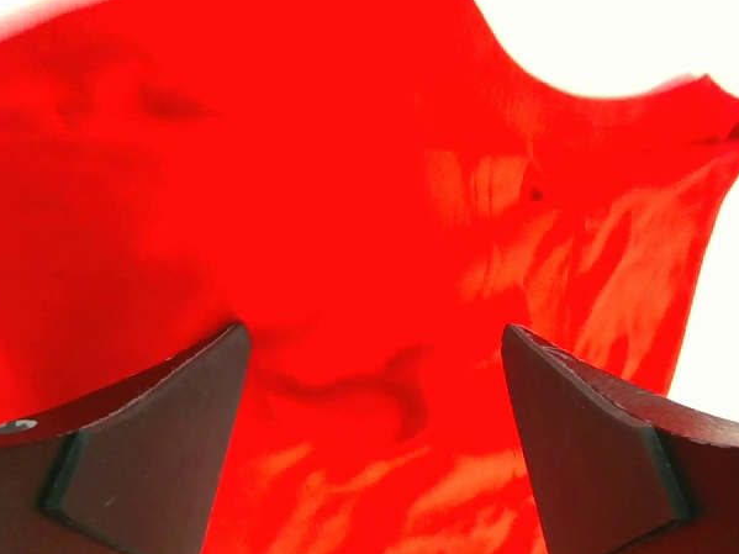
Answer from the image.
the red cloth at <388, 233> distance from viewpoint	0.170 m
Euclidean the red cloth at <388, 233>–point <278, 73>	0.062 m
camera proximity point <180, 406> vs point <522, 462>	point <180, 406>
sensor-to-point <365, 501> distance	0.190 m
